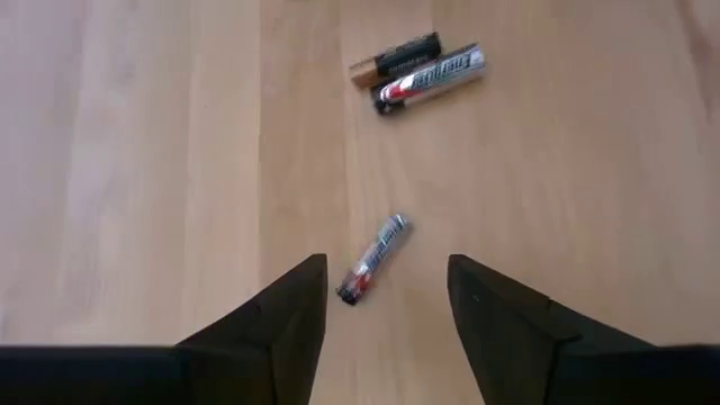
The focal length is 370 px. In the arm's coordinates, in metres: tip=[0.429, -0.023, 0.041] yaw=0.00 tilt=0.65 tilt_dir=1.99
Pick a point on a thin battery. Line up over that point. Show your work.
Thin battery: at (375, 258)
Where the gripper would land: (420, 276)
Gap right in the picture ≈ -0.018 m
Gap up in the picture ≈ 0.008 m
Picture right, in the arm's axes = (cos(yaw), sin(yaw)) = (cos(0.00), sin(0.00)) = (1.000, 0.000)
Picture up, in the arm's axes = (-sin(yaw), cos(yaw)) = (0.000, 1.000)
Move = gap right * picture right + gap up * picture up = -0.018 * (1.000, 0.000) + 0.008 * (0.000, 1.000) = (-0.018, 0.008) m
New position = tip + move = (0.429, -0.023) + (-0.018, 0.008) = (0.411, -0.015) m
Length of the move = sqrt((-0.018)^2 + 0.008^2) = 0.01970 m
Lined up before moving (within 0.02 m)? 0.01970 < 0.02, so yes
